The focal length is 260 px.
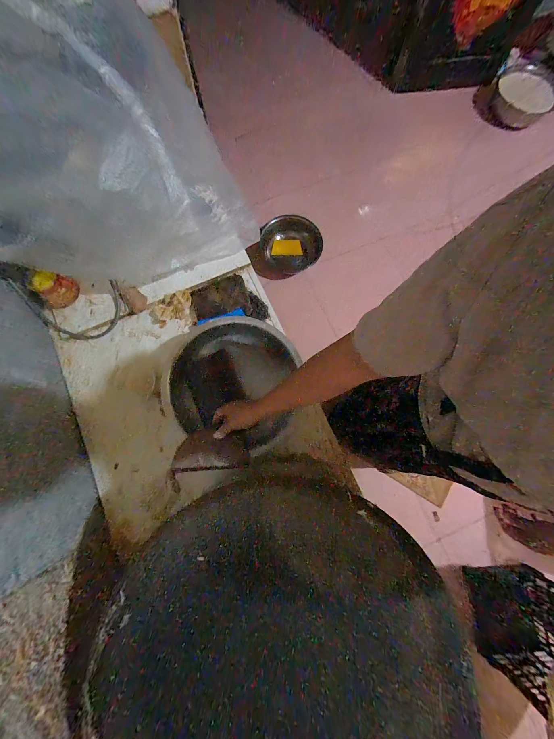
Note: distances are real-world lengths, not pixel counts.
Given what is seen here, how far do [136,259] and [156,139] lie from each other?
0.270m

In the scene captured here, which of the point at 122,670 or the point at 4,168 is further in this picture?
the point at 4,168

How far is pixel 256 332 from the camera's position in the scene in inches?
24.77

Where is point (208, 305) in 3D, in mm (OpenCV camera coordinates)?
(-193, -179, 718)

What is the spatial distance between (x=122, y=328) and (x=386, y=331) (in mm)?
714

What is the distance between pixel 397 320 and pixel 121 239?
696 mm

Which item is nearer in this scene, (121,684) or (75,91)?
(121,684)

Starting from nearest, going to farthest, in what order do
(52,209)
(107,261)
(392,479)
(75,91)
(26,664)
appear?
(26,664)
(75,91)
(52,209)
(107,261)
(392,479)

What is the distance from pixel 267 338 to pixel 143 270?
0.409 metres

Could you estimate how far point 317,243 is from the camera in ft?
2.248

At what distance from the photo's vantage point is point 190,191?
24.29 inches

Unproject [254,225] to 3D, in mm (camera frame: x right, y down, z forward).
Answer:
(-65, -417, 741)

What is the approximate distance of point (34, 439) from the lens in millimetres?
596

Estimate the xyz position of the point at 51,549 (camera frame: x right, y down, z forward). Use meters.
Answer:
(-0.428, 0.341, 0.486)

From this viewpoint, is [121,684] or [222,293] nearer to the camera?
[121,684]

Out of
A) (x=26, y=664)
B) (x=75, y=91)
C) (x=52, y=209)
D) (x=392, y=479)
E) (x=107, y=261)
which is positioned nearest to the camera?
(x=26, y=664)

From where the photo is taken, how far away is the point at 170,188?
59.8 cm

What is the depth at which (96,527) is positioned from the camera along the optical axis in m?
0.565

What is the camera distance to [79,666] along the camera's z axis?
382 mm

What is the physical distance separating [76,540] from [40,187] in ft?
2.443

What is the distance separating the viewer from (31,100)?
0.458m

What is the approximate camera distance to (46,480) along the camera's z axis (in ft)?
1.843

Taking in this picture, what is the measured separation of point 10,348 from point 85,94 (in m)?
0.575
